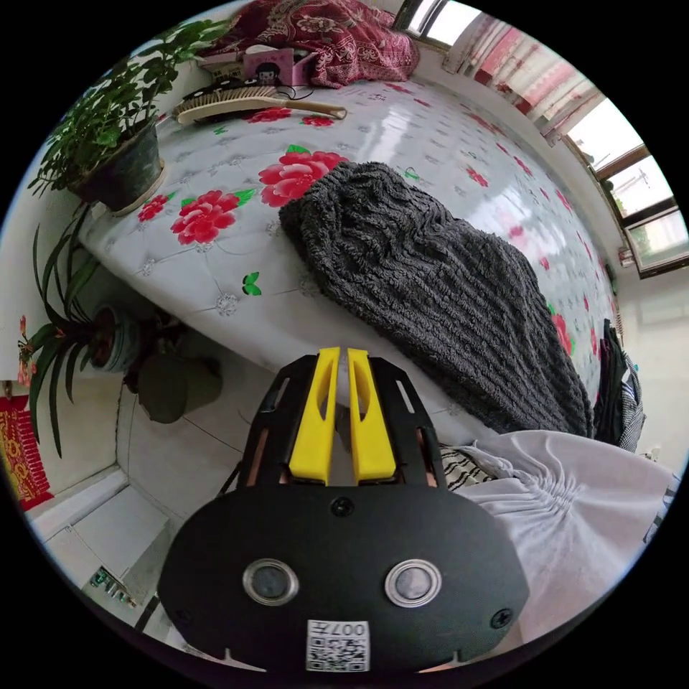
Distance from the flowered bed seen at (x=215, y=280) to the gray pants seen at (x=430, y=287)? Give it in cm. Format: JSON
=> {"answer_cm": 33.8}
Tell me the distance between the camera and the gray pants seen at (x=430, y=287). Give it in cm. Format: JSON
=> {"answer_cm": 28.8}
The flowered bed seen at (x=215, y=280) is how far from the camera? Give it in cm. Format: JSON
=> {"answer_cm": 26.9}
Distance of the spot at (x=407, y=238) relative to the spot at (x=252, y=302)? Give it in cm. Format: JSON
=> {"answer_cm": 25.9}
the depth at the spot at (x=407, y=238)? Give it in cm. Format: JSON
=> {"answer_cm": 28.4}
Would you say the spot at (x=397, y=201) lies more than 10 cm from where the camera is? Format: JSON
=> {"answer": true}
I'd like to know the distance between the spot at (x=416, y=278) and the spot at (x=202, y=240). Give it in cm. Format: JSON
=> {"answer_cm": 36.8}
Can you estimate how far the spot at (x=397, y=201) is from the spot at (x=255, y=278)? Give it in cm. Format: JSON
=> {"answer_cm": 25.2}
